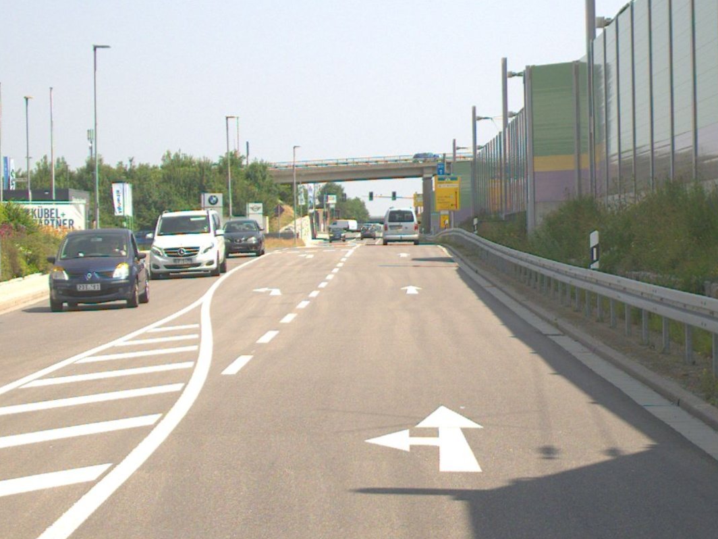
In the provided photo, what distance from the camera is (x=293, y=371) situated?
22.8 metres

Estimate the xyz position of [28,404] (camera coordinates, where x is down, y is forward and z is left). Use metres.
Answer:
(1.12, 19.53, 2.77)

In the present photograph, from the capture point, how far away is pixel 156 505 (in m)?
12.3

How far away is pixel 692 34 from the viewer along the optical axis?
1904 inches

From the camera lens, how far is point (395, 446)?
15434 millimetres

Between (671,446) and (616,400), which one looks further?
(616,400)

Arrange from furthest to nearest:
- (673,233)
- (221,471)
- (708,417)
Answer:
(673,233) > (708,417) > (221,471)

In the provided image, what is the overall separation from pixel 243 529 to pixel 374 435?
4978mm

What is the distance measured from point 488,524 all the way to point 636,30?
160 ft

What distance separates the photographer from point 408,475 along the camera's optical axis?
13846 millimetres

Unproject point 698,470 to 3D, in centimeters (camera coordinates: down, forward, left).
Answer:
(122, 1412, -208)

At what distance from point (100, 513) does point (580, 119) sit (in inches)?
2575

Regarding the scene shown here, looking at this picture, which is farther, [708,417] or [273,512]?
[708,417]

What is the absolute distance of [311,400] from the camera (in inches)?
757

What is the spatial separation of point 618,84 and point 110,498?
55.8 metres

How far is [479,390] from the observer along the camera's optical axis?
2050 cm

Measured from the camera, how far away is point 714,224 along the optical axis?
37.1 meters

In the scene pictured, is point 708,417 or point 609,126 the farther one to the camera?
point 609,126

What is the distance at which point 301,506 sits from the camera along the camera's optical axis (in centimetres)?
1223

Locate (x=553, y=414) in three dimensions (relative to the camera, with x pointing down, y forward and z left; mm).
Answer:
(1127, 18099, -1518)

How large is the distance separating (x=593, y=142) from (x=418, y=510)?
64.5 m

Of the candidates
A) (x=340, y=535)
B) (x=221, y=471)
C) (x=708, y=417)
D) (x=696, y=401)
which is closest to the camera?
(x=340, y=535)

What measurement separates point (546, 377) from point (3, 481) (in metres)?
9.49
